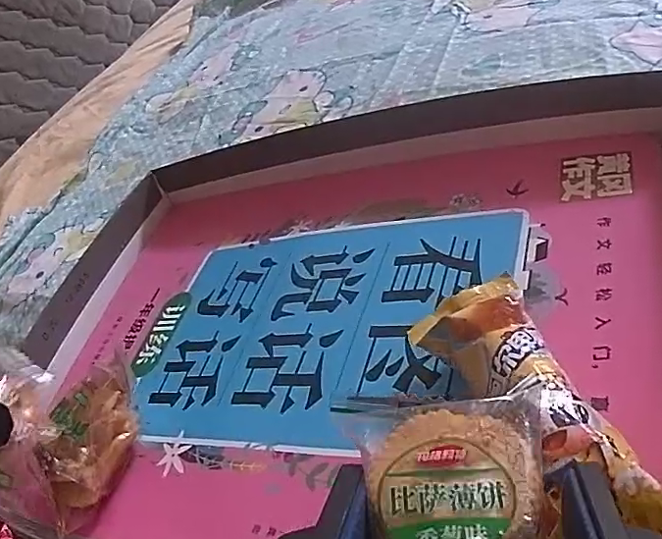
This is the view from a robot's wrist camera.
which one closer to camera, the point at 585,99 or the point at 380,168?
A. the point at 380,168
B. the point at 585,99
B

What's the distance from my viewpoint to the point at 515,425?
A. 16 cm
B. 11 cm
B

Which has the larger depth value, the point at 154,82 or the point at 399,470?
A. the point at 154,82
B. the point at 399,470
A

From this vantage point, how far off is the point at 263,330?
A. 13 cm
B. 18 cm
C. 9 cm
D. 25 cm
D

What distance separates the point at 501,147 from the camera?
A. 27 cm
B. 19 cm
A

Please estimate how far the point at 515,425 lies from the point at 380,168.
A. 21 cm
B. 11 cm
A

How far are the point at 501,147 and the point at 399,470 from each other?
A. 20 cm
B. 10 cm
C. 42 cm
A

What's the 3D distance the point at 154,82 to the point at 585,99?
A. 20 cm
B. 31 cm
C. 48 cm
C

